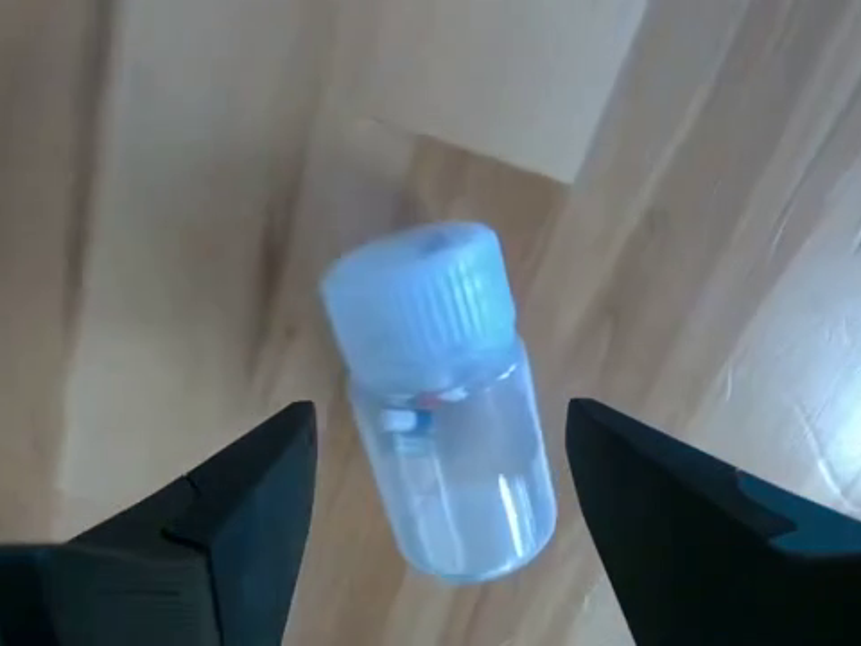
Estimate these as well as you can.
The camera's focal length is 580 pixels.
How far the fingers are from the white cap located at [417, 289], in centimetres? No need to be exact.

3 cm

